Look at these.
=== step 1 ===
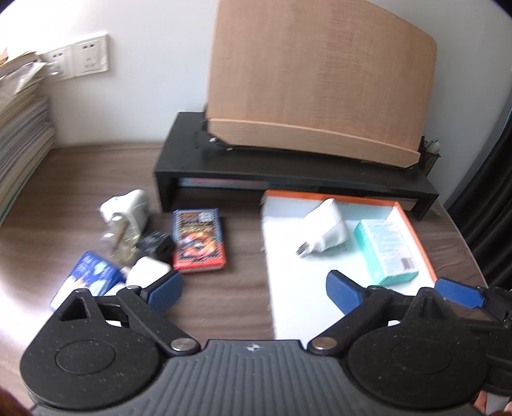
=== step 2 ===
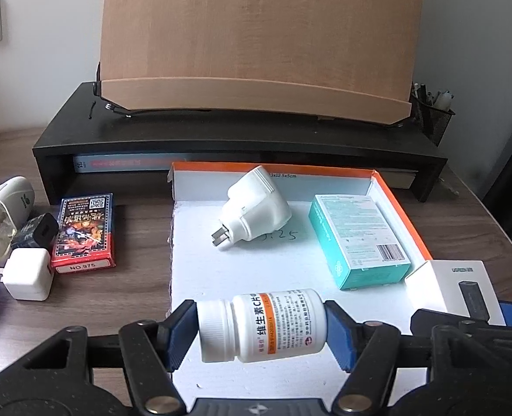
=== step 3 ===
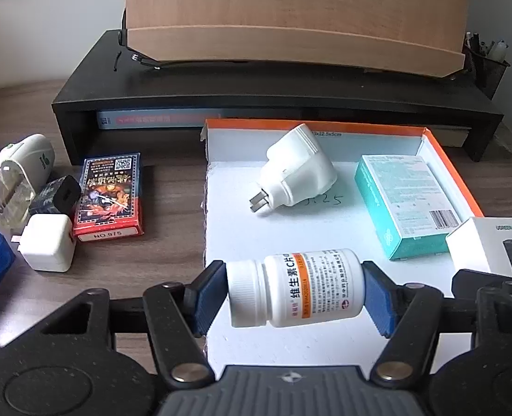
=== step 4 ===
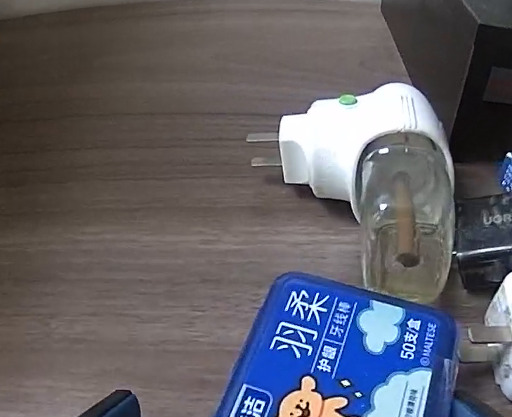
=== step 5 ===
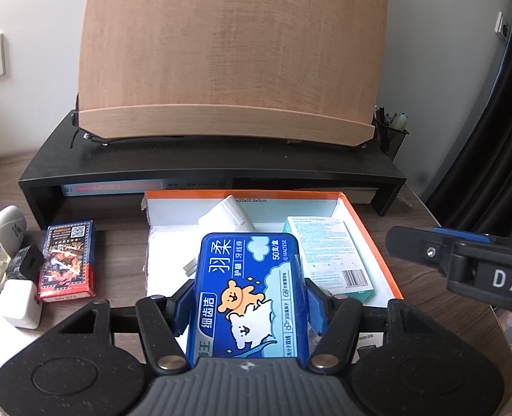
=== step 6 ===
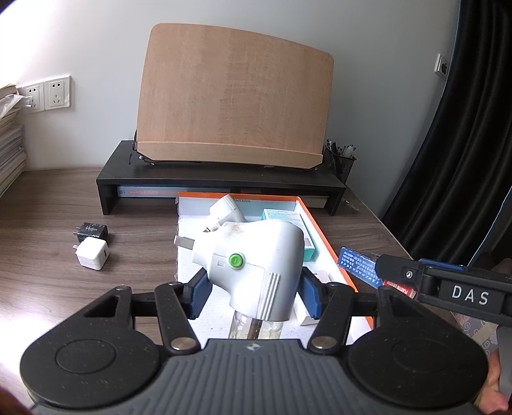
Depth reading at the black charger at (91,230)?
0.314 metres
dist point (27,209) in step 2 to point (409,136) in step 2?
0.466 metres
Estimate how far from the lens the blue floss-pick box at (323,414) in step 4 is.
0.122 metres
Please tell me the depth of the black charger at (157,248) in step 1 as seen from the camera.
0.248 metres
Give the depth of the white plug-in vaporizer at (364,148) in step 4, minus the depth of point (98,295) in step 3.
0.085 metres
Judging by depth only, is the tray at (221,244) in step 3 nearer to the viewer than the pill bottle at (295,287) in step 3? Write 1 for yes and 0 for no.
0
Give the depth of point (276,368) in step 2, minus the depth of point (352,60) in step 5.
-0.072 metres
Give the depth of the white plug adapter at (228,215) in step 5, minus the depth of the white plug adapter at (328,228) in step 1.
-0.062 metres
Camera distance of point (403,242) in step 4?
0.162 metres
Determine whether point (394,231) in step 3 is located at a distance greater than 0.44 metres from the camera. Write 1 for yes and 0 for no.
0
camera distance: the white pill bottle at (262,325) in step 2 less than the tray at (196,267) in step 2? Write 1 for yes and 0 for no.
1
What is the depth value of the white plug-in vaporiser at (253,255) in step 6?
0.119 metres
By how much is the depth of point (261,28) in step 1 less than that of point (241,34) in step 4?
0.097 metres
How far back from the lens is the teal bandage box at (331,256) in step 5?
0.247 metres
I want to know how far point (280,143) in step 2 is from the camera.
0.323 metres
